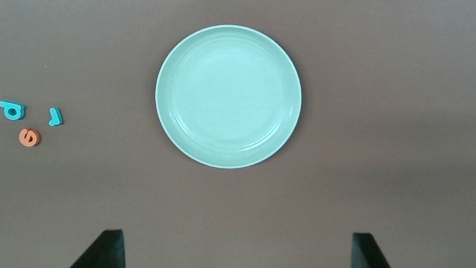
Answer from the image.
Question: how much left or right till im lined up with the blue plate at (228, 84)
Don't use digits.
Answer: Left by four centimetres

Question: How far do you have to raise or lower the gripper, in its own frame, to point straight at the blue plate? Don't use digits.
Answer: Up by four centimetres

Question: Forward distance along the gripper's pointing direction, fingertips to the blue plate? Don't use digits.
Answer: Thirty-nine centimetres

